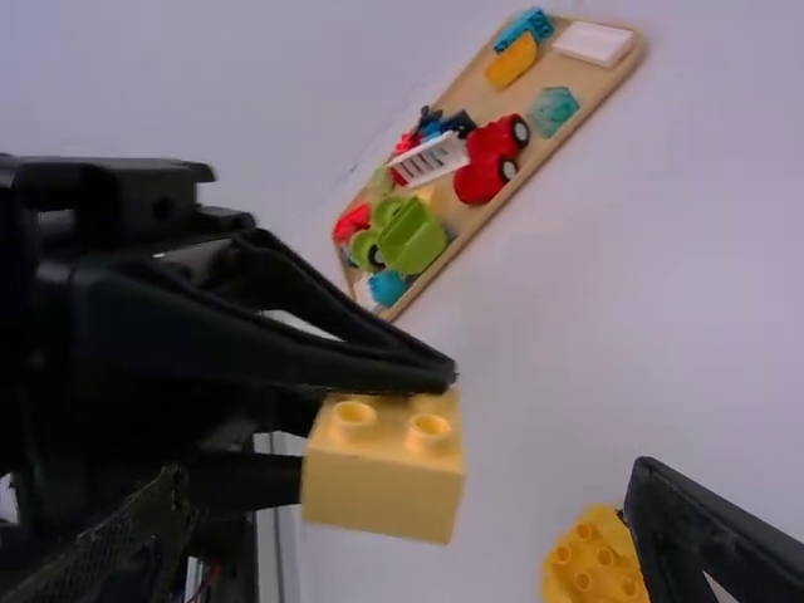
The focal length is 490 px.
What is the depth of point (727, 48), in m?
0.36
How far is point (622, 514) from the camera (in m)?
0.24
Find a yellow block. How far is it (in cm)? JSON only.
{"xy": [383, 483], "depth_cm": 9.8}
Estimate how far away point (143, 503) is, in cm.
8.0
